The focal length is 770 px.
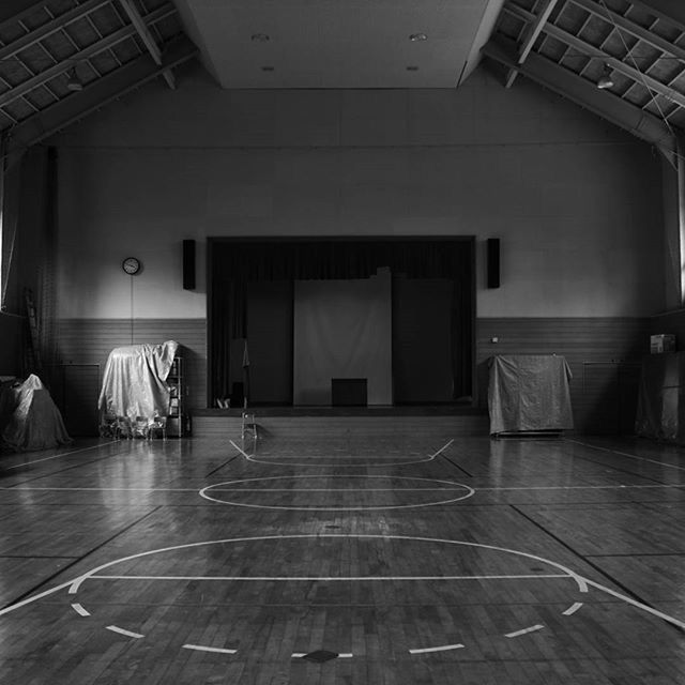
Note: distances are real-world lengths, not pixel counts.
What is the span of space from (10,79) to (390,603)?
12413 mm

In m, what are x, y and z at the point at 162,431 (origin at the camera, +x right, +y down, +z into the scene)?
(-3.50, 1.74, 14.99)

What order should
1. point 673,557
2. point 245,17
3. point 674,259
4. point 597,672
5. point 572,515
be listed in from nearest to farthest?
1. point 597,672
2. point 673,557
3. point 572,515
4. point 245,17
5. point 674,259

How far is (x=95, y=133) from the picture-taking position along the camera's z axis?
51.8ft

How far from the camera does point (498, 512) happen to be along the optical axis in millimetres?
6582

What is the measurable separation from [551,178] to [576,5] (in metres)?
3.59

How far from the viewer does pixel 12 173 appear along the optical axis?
49.1 feet

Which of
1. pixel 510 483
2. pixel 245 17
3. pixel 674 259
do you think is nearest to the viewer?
pixel 510 483

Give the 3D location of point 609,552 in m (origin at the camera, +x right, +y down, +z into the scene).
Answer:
(1.74, 1.37, 5.02)

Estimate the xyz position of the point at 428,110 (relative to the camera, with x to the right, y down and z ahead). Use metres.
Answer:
(1.76, -4.72, 15.73)

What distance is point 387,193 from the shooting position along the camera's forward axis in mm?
15680

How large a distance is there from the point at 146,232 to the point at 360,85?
5250 mm

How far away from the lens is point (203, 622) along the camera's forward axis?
3625mm

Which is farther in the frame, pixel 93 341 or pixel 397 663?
pixel 93 341

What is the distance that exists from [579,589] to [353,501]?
10.7 feet

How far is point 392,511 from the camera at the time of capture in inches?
263

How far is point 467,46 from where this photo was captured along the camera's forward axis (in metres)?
13.7

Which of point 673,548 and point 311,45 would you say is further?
point 311,45

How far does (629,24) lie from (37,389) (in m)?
11.6

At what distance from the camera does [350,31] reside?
12.9m

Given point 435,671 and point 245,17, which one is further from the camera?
point 245,17

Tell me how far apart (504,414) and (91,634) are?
12185mm

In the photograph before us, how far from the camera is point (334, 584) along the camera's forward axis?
4.28 meters
